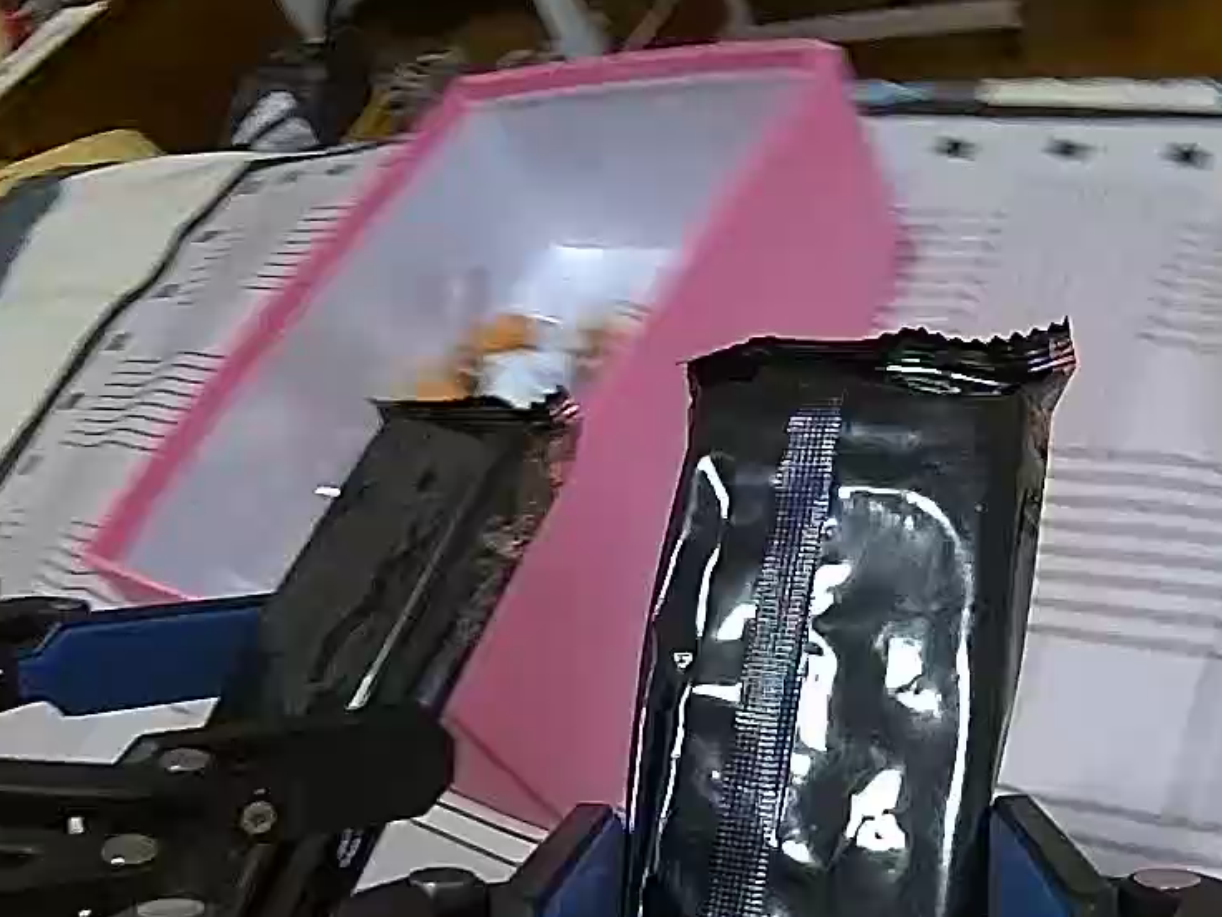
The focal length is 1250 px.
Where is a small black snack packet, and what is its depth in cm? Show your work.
Pixel: (837, 617)
Endpoints: (637, 716), (996, 763)
Size in the image = sqrt((996 - 637)^2 + (763 - 716)^2) = 362 px
Actual size ≈ 4.3 cm
Depth = focal length * actual size / size in the image = 1250 * 4.3 / 362 = 14.8 cm
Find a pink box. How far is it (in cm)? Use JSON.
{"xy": [774, 181], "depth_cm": 40.5}
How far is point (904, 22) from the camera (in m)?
1.348
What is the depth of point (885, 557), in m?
0.147
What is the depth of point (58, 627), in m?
0.183
